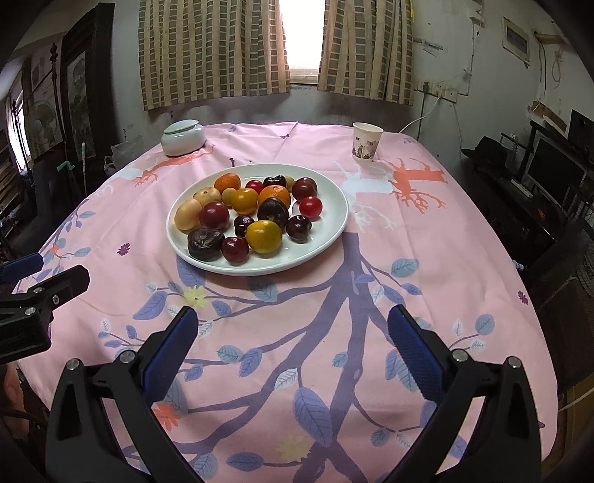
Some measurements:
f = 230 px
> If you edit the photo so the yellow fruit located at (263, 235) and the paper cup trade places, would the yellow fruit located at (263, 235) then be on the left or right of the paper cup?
Right.
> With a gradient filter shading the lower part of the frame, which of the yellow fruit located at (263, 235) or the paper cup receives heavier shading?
The yellow fruit.
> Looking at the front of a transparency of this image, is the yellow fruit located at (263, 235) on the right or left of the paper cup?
Left.
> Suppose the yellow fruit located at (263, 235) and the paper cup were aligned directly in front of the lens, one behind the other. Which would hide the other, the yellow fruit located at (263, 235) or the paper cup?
The yellow fruit.
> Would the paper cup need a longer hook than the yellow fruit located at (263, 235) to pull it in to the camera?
Yes.
